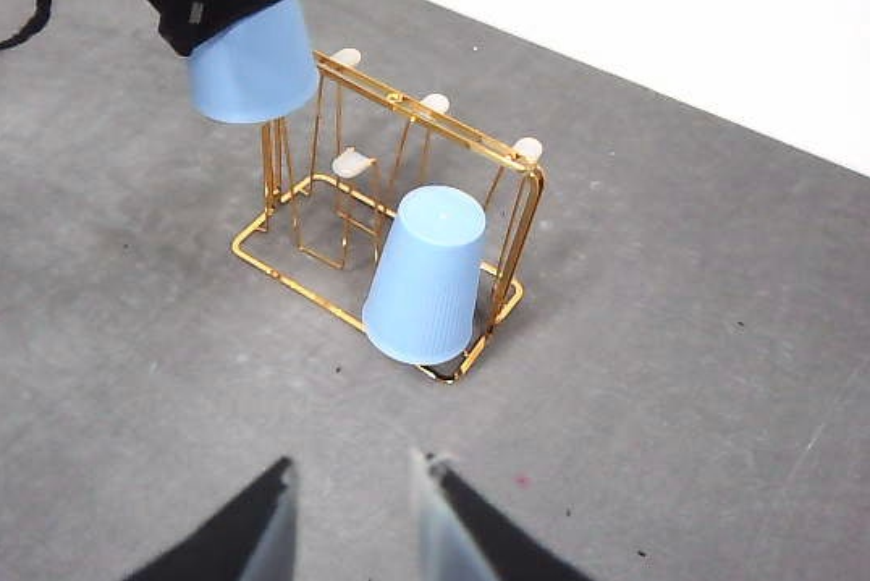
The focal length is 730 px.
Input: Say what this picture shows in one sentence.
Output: A gold wire rack with white-tipped prongs stands on a grey surface, with one light blue cup hanging upside down on it and another blue cup held by a black gripper nearby.
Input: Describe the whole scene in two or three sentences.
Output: A gold-coloured wire cup rack stands on a grey surface, with a light blue cup upside down on one of its prongs. At the upper left, a black device holds a second blue cup by the rack. Two dark gripper fingers reach in from the bottom edge, and a white area fills the upper right corner.
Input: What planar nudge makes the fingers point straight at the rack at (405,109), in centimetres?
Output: Right by 2.5 cm, then up by 3.6 cm
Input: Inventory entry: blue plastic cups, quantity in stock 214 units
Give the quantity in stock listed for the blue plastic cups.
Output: 214 units
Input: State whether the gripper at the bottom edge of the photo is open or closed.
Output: The gripper is open.
